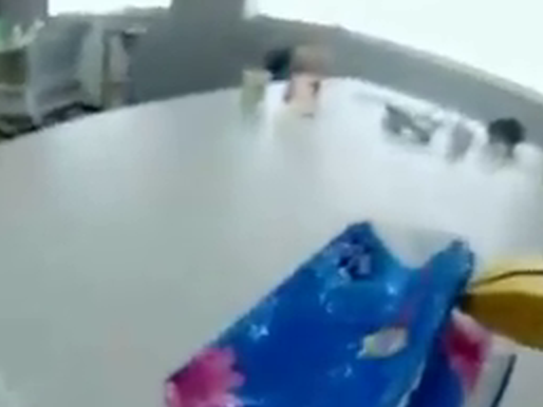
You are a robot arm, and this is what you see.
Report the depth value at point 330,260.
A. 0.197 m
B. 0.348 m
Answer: A
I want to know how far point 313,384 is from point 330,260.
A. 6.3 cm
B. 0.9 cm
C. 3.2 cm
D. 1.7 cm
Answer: A
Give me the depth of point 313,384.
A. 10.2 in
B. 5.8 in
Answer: B
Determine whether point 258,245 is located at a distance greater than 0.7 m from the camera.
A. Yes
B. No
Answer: B
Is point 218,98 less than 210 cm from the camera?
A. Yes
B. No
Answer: A
